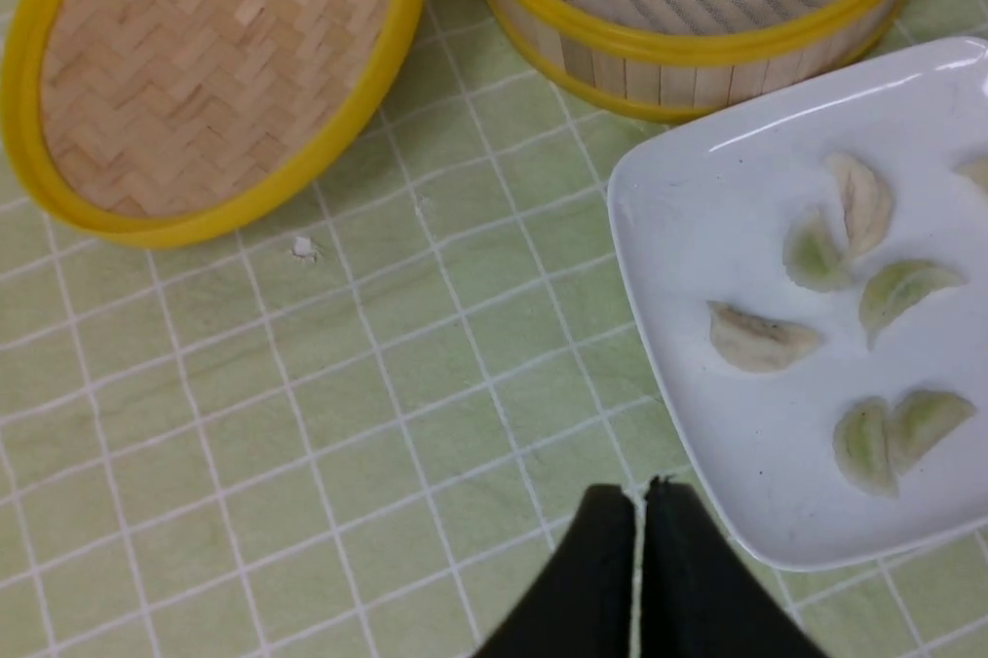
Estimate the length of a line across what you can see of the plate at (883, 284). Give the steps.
Actual size ≈ 23.8 cm
Opposite edges: (806, 82), (977, 525)
Size in pixels = √((977 − 806)² + (525 − 82)²) = 475 px
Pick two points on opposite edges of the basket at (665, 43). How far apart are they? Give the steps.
Actual size ≈ 19.3 cm
Opposite edges: (514, 46), (871, 46)
Size in pixels = 871 − 514 = 357 px
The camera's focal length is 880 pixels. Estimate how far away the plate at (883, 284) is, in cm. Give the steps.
Distance from the camera = focal length × actual size ÷ size in pixels = 880 × 23.8 ÷ 475 = 44.1 cm
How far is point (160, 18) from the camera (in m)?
0.500
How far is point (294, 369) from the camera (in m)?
0.455
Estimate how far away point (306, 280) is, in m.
0.468
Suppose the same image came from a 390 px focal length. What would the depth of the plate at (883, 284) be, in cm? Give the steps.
Distance from the camera = focal length × actual size ÷ size in pixels = 390 × 23.8 ÷ 475 = 19.5 cm
